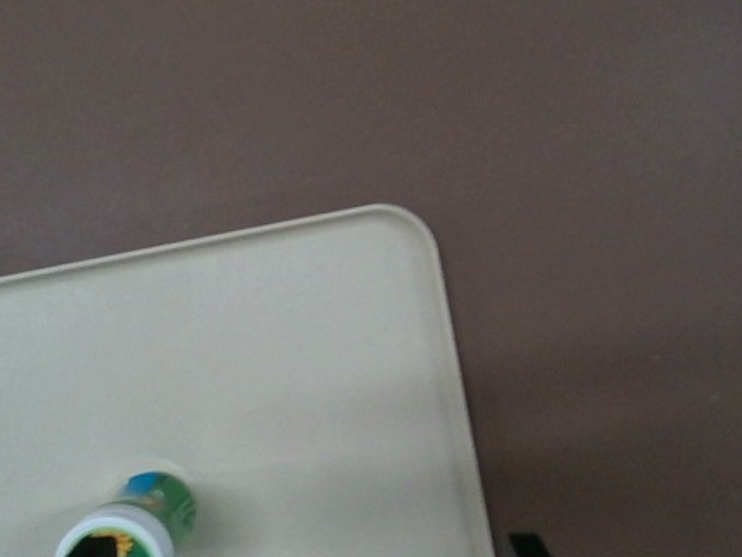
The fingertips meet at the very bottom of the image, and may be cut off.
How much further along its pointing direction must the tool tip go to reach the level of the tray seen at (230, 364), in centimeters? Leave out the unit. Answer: 24.5
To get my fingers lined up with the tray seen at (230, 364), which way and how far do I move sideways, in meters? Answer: 0.067 to the left
